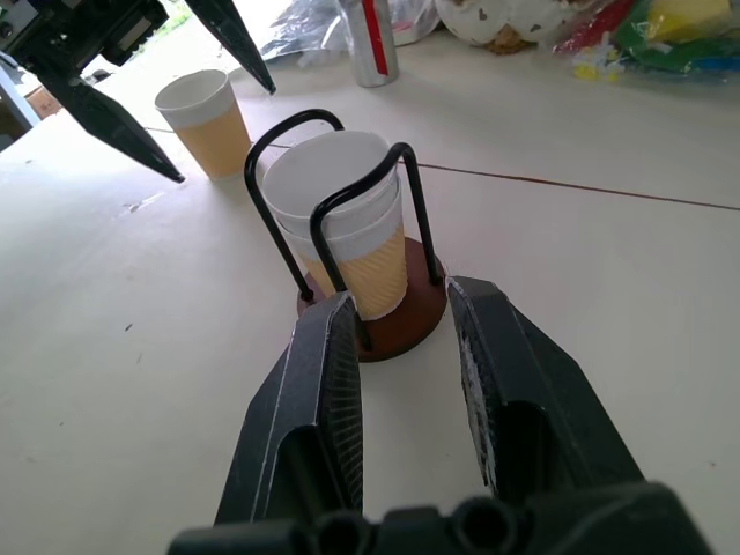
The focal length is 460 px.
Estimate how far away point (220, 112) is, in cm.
41.7
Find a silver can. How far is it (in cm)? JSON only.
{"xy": [367, 42], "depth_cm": 47.2}
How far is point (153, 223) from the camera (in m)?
0.41
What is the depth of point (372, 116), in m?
0.46
